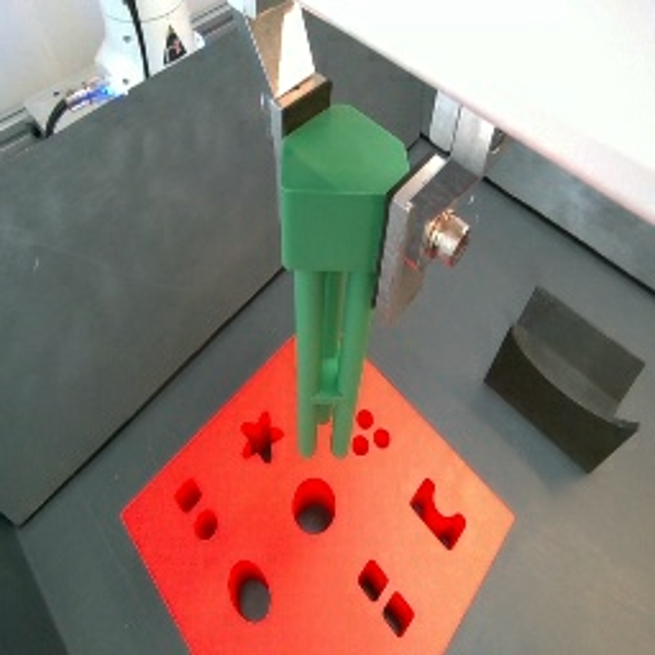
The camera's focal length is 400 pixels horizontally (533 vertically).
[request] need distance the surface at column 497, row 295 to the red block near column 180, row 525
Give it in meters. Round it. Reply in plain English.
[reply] Taking depth into account, the surface at column 497, row 295 and the red block near column 180, row 525 are 0.40 m apart.
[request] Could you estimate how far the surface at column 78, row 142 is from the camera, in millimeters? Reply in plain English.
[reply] Looking through the camera, the surface at column 78, row 142 is about 372 mm away.
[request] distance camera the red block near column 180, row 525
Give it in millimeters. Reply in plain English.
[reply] The red block near column 180, row 525 sits 316 mm from the camera.
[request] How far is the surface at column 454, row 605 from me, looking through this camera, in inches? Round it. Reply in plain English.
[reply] The surface at column 454, row 605 sits 12 in from the camera.
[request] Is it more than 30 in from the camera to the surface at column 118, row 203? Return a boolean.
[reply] False
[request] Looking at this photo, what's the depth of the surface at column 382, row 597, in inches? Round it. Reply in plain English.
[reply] In this image, the depth of the surface at column 382, row 597 is roughly 12 in.
